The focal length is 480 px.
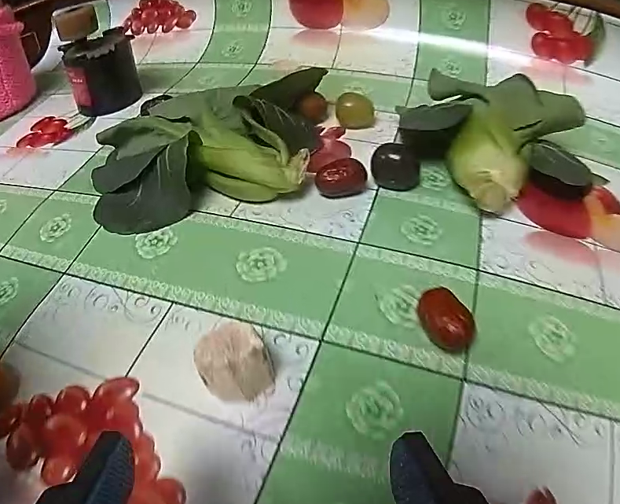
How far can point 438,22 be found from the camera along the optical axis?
0.37 metres

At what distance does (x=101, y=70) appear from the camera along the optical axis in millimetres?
332

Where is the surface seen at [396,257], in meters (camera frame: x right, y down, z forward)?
(0.040, 0.002, 0.224)

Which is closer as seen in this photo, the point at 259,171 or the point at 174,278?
the point at 174,278

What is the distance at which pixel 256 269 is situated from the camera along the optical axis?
0.718 ft

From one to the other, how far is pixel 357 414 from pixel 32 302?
0.16m

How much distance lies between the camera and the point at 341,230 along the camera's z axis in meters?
0.24

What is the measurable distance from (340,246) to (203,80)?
238 millimetres

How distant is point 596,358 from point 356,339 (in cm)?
10.7

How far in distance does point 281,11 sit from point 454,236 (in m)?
0.29

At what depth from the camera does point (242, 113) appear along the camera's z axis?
270 millimetres

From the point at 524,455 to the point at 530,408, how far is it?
0.02 m

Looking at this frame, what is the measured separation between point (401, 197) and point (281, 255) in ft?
0.25

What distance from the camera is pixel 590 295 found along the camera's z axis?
205 mm

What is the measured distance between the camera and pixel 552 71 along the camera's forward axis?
0.35 meters

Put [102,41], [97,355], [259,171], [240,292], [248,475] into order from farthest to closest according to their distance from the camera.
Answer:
[102,41] > [259,171] > [240,292] > [97,355] > [248,475]

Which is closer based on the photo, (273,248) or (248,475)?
(248,475)

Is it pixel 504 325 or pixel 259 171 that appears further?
pixel 259 171

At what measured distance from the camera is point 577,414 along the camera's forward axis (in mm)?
161

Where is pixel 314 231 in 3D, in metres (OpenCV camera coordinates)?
(0.002, -0.010, 0.238)

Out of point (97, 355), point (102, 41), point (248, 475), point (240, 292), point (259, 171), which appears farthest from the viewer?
point (102, 41)

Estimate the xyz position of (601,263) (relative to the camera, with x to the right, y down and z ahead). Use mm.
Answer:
(154, 1, 222)

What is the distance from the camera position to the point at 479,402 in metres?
0.17
